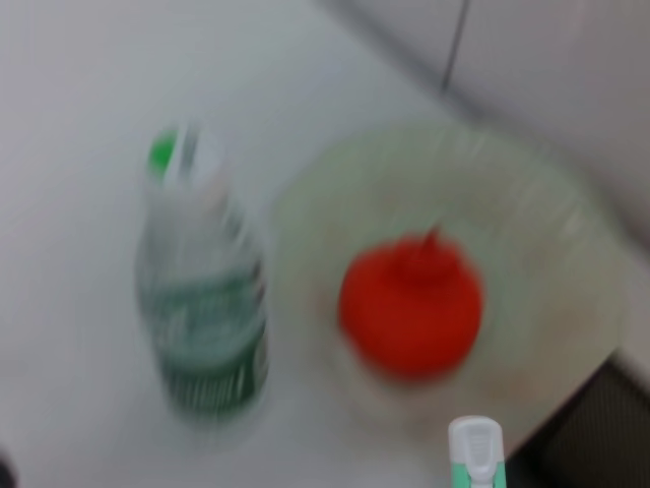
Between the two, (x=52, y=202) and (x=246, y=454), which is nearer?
(x=246, y=454)

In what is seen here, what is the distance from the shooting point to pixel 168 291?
279 mm

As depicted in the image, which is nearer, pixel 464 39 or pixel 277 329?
pixel 277 329

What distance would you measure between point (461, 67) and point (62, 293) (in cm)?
36.4

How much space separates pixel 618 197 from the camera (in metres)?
0.47

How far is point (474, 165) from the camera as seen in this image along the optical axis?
485 mm

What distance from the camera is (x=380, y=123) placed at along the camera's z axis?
0.57 meters

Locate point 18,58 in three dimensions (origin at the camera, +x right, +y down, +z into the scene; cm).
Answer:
(-30.7, -18.4, 61.0)

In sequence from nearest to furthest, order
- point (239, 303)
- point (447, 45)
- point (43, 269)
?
point (239, 303)
point (43, 269)
point (447, 45)

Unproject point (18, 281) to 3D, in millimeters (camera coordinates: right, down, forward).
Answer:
(-224, 26, 445)

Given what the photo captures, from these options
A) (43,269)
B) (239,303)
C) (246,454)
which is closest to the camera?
(239,303)

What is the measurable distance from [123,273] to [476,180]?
277 millimetres

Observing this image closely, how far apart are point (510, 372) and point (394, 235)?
0.13 metres

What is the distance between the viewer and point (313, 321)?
41.2 centimetres

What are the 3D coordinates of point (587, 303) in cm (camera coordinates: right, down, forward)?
(18.5, 4.2, 44.8)

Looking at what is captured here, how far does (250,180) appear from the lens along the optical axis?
51.9 cm

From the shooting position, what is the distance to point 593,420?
1.268ft

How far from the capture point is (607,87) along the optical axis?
0.43 m

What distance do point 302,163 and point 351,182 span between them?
0.08 meters

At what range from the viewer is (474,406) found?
0.39 meters

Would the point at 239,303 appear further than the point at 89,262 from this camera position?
No

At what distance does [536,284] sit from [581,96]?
0.14m

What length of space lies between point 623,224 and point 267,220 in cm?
27.6
